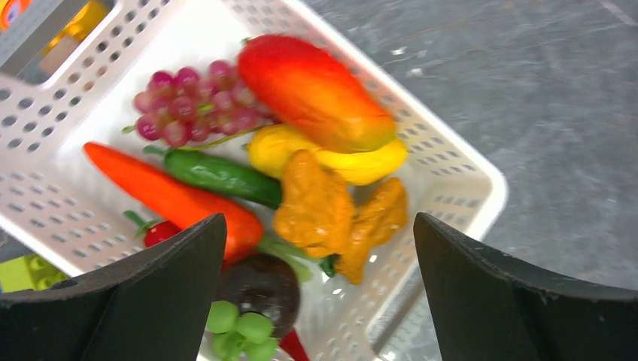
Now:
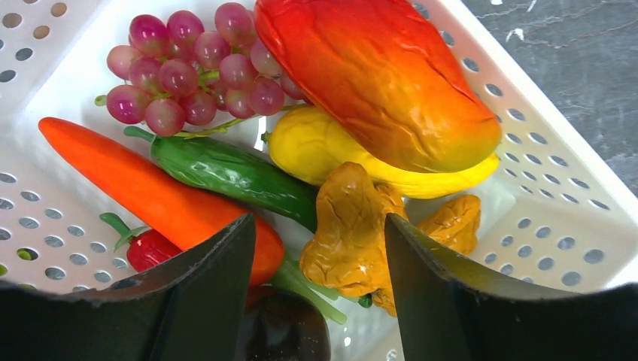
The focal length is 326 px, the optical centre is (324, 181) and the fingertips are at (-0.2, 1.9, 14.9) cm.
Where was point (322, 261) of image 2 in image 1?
[289, 219]
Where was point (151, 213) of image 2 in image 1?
[162, 207]
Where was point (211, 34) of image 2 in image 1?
[206, 80]
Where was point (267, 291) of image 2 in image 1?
[251, 255]
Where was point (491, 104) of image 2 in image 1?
[388, 108]
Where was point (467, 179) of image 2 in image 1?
[388, 164]
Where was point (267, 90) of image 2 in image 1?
[245, 113]
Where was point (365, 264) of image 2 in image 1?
[321, 227]
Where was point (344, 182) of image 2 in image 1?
[299, 161]
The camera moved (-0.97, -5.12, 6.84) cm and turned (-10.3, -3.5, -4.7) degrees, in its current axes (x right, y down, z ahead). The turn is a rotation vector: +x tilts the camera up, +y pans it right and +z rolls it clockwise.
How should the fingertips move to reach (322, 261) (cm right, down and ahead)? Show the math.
Same point in image 1: (289, 219)
Lens distortion: small
Corrected for the turn = (289, 219) rotated by (10.3, 3.5, 4.7) degrees = (309, 158)
Parallax in y = 158 − 261 = -103 px
Pixels from centre = 158 − 181 = -23 px
Depth = (focal length × move down − pixels from centre × move ahead) / parallax = (326 × (-5.12) − (-23) × 6.84) / (-103) = (-1669.12 − (-157.32)) / (-103) = -1511.8 / (-103) = 14.7 cm
Right of the camera = (x − centre x) × depth / focal length = (322 − 324) × 14.7 / 326 = -0.1 cm
Down from the camera = (y − centre y) × depth / focal length = (261 − 181) × 14.7 / 326 = 3.6 cm
From the fingertips = (right, down, depth) − fingertips = (-0.1, 3.6, 14.7) − (-0.2, 1.9, 14.9) = (0.1, 1.7, -0.2) cm
Between the fingers? yes
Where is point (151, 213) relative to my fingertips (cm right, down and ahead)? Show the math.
Same point in image 1: (162, 207)
Lens distortion: small
Corrected for the turn = (162, 207) rotated by (10.3, 3.5, 4.7) degrees = (186, 136)
Parallax in y = 136 − 213 = -77 px
Pixels from centre = 136 − 181 = -45 px
Depth = (focal length × move down − pixels from centre × move ahead) / parallax = (326 × (-5.12) − (-45) × 6.84) / (-77) = (-1669.12 − (-307.8)) / (-77) = -1361.32 / (-77) = 17.7 cm
Right of the camera = (x − centre x) × depth / focal length = (151 − 324) × 17.7 / 326 = -9.4 cm
Down from the camera = (y − centre y) × depth / focal length = (213 − 181) × 17.7 / 326 = 1.7 cm
From the fingertips = (right, down, depth) − fingertips = (-9.4, 1.7, 17.7) − (-0.2, 1.9, 14.9) = (-9.2, -0.2, 2.8) cm
Between the fingers? no
